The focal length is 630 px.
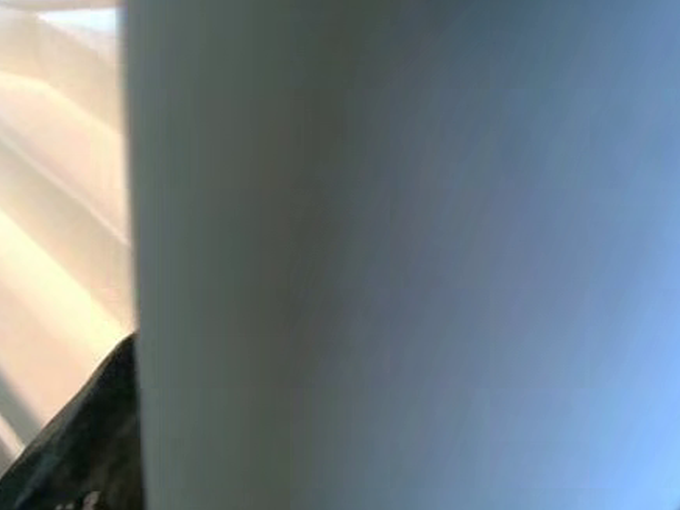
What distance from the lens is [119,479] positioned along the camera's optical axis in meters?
0.058

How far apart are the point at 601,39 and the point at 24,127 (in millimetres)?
255

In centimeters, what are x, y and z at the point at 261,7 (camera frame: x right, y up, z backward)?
(-0.6, 2.0, -5.0)

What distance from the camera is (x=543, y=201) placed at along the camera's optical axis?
4.1cm

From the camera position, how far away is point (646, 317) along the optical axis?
0.146 ft

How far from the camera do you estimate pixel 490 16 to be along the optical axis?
0.125ft

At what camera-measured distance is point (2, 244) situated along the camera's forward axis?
189mm

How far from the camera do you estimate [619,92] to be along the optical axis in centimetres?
3.8

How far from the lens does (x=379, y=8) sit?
40 mm

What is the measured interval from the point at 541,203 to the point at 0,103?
0.895ft

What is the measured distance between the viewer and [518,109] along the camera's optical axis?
39mm

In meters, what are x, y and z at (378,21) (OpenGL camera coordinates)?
(0.003, 0.015, -0.041)

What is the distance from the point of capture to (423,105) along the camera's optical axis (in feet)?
0.134

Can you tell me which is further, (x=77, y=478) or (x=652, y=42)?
(x=77, y=478)

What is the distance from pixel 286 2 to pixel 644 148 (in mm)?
27

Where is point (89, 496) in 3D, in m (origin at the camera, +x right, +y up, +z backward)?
(-0.022, -0.021, -0.057)
